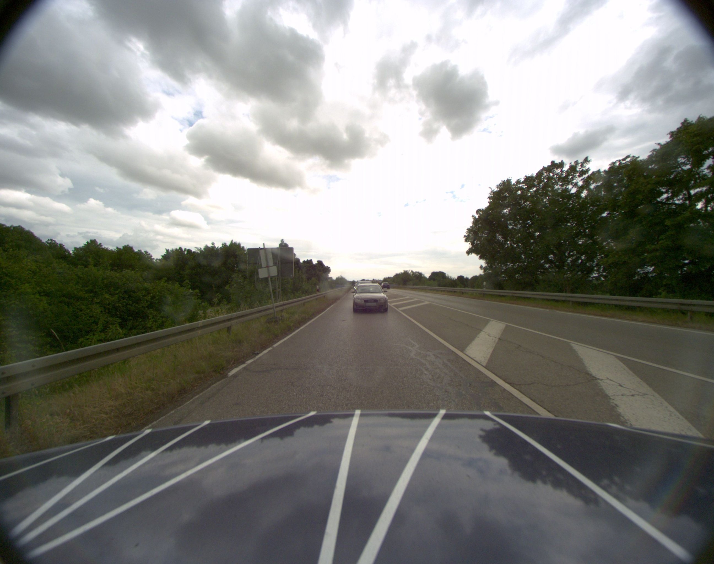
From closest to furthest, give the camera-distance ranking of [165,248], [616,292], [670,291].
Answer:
1. [670,291]
2. [616,292]
3. [165,248]

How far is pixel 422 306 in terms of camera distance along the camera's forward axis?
15187 mm

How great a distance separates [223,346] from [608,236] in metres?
19.2

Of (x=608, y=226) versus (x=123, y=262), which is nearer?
(x=608, y=226)

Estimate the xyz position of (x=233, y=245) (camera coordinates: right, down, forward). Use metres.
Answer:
(-17.89, -5.68, 35.92)

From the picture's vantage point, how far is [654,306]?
8135mm

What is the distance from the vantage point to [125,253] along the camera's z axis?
40.8 metres

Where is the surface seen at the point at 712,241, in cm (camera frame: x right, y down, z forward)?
(1324, -160, 938)

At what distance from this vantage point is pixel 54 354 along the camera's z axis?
1054 centimetres

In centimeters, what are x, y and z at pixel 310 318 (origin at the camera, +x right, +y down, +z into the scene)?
(-210, 148, 1099)

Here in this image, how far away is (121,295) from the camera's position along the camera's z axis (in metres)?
14.2

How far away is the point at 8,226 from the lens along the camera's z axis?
28.9 metres

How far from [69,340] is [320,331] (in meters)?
11.5

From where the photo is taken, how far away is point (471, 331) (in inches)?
305

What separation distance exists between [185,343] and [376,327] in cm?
581

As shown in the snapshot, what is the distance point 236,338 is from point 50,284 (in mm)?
11130

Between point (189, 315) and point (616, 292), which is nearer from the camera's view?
point (189, 315)

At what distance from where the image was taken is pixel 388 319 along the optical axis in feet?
34.9

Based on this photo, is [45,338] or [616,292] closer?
[45,338]

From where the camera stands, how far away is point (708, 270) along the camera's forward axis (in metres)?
9.39

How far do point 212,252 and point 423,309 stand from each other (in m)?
31.8

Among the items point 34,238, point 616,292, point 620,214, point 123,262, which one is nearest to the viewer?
point 616,292

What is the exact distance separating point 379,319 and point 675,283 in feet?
42.1
